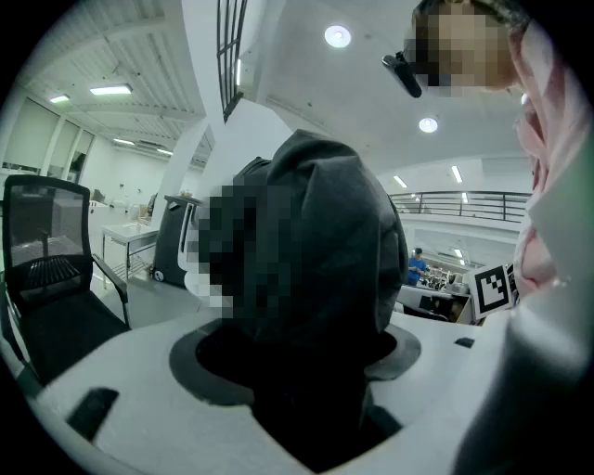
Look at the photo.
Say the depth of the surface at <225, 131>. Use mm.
Approximately 2393 mm.
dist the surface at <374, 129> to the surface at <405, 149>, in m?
Approximately 1.554 m.
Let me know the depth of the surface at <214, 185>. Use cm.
Approximately 250.4 cm.
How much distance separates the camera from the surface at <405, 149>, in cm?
Approximately 434.8 cm.
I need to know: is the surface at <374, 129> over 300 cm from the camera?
Yes.
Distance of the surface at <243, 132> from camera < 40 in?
No.
